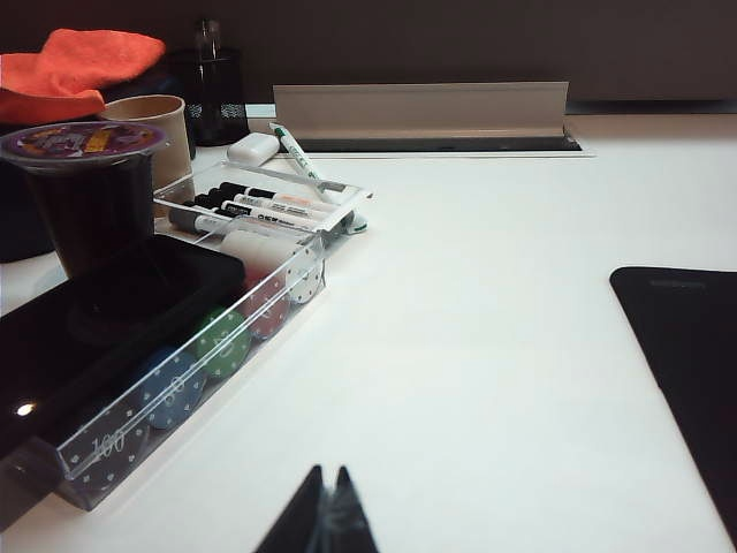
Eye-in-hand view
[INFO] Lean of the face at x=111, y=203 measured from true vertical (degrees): 4°
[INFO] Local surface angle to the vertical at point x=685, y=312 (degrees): 90°
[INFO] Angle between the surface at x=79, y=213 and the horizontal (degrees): 87°
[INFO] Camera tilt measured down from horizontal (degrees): 34°
